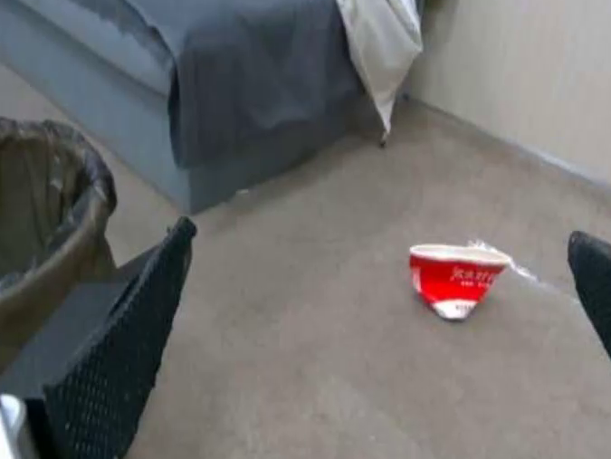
Question: What is the Euclidean distance between the crumpled red cup at pixel (454, 275) and pixel (470, 60) in millimeters? A rough figure will do.
Answer: 671

Question: What is the Euclidean distance between pixel (458, 49) and pixel (138, 20) in millimeters? A rough figure will do.
Answer: 828

Question: What is the Euclidean distance between pixel (577, 7) and pixel (243, 96) in millimeters? A rough figure will do.
Answer: 783

Question: What is the Euclidean distance between pixel (196, 409) and pixel (31, 221) in millimeters? A rough figure will do.
Answer: 240

